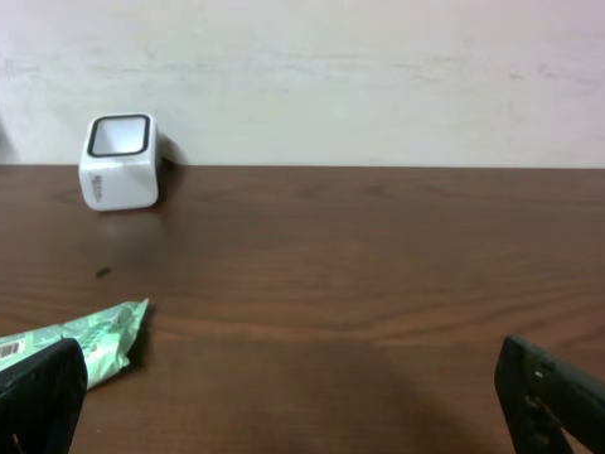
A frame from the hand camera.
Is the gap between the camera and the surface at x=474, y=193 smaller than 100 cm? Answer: yes
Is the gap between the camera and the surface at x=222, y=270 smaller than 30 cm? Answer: no
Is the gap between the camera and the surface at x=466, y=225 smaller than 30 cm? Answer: no
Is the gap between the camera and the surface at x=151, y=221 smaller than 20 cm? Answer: no
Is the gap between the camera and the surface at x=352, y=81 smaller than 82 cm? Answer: yes
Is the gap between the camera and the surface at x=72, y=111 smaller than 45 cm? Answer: no
